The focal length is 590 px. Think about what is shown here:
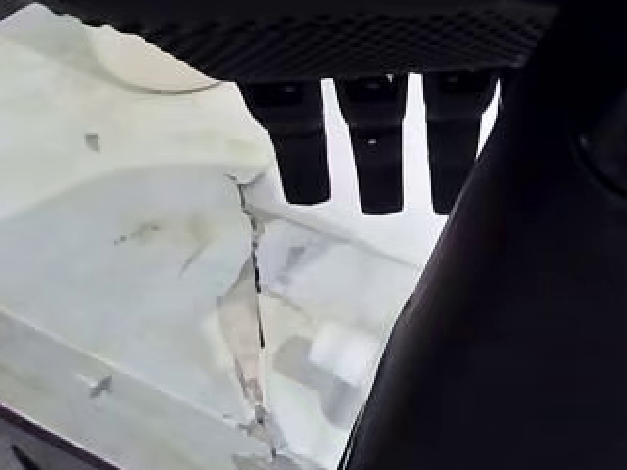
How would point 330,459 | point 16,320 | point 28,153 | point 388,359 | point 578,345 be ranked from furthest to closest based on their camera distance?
1. point 28,153
2. point 16,320
3. point 330,459
4. point 388,359
5. point 578,345

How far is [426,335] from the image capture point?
0.222ft

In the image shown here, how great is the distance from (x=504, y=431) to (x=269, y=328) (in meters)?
0.16

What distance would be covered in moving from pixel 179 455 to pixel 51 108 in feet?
0.57

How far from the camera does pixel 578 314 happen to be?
5.5 cm

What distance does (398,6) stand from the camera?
6.2 cm

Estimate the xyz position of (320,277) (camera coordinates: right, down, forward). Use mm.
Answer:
(3, 16, 232)

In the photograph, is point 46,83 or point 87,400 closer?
point 87,400

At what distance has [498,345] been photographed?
0.06 meters

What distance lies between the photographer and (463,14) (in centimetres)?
6.4

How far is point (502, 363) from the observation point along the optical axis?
0.200ft

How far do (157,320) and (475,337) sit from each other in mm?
182

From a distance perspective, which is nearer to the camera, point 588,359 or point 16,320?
point 588,359

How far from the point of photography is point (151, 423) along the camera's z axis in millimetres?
242

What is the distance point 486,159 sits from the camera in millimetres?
61

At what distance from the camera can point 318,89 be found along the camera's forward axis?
0.11m

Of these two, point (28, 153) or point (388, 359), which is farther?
point (28, 153)

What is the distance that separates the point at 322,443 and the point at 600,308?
146mm

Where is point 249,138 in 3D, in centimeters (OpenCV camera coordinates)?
(-2.8, -4.5, 28.6)

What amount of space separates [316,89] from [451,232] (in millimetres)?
57

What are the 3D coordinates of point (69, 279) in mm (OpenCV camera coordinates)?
(-89, 16, 246)

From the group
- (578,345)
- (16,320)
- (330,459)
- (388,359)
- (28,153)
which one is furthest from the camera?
(28,153)
